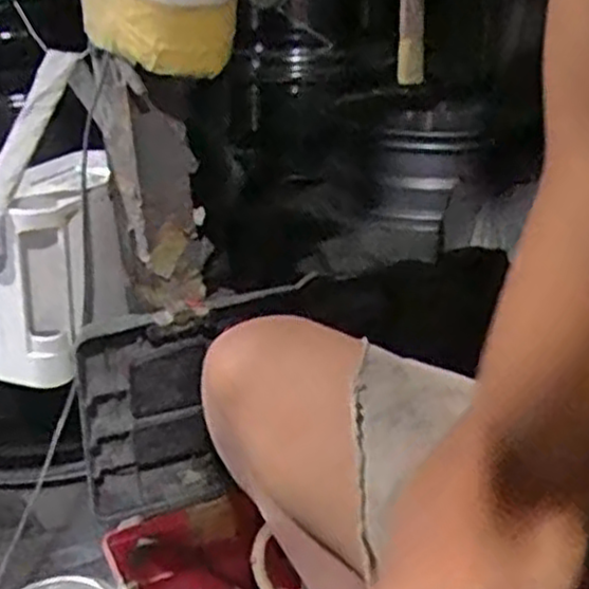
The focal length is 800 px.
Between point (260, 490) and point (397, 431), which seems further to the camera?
point (260, 490)

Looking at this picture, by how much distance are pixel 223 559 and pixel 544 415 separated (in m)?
0.495

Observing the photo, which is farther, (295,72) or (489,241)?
(295,72)

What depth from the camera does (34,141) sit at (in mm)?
623

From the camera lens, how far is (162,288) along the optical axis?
2.246 feet

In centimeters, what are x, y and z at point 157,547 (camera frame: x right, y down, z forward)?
(-12.4, 22.7, 72.3)

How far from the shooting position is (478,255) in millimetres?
766

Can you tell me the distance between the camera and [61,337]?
2.129 ft

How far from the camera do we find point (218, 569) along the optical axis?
75.7cm

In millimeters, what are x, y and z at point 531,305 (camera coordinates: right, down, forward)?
(98, 4, 332)

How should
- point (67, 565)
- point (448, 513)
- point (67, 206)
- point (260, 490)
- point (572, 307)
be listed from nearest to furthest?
point (572, 307)
point (448, 513)
point (260, 490)
point (67, 206)
point (67, 565)

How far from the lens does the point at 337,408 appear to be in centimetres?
50.0

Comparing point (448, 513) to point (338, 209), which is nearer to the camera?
point (448, 513)

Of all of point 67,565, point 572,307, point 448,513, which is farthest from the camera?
point 67,565

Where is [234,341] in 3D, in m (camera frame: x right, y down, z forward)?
(-0.040, 0.030, 0.524)

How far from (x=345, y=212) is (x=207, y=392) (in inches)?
45.19

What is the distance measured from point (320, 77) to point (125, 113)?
3.308 ft

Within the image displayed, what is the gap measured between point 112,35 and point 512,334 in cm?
39.1

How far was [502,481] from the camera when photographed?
1.164 feet

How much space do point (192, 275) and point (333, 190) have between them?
36.82 inches

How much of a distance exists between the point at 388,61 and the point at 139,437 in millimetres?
1148

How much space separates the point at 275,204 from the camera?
1.539 m

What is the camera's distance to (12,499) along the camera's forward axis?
0.964 meters
